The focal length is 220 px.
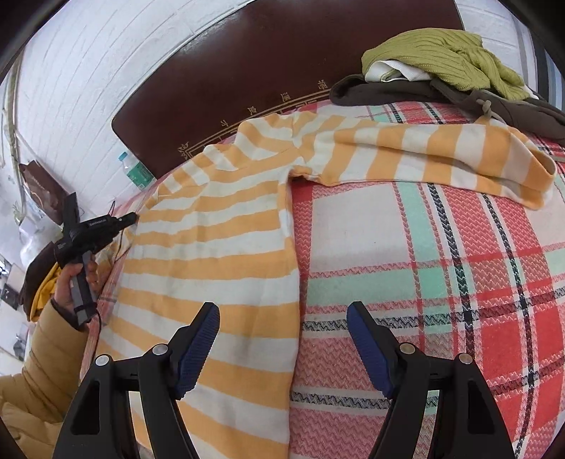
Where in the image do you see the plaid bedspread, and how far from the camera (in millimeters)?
(460, 267), 110 millimeters

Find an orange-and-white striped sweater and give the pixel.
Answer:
(218, 242)

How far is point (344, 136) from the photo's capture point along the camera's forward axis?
22.1 centimetres

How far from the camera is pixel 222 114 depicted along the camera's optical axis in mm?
434

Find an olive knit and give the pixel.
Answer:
[435, 57]

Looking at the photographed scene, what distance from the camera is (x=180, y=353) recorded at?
0.221 feet

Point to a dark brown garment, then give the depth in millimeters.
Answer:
(424, 93), 206 millimeters

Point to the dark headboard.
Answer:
[282,65]

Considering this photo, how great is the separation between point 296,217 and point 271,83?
12.31 inches

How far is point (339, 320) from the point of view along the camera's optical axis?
0.131 meters

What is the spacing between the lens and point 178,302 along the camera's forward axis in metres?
0.204

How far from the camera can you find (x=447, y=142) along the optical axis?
0.455 feet

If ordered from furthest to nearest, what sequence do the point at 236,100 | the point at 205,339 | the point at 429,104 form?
1. the point at 236,100
2. the point at 429,104
3. the point at 205,339

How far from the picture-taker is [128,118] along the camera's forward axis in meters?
0.444

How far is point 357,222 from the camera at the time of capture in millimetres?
172

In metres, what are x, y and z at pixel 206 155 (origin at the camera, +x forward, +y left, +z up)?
(0.354, 0.131, 0.131)

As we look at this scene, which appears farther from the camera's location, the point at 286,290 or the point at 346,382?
the point at 286,290

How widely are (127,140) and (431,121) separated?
0.715m

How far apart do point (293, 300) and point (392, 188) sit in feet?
0.418

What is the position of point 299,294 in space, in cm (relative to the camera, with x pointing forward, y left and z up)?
(14.9, -1.2, -4.5)

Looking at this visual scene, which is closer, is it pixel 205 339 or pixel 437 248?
pixel 205 339

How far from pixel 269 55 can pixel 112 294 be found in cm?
53.0
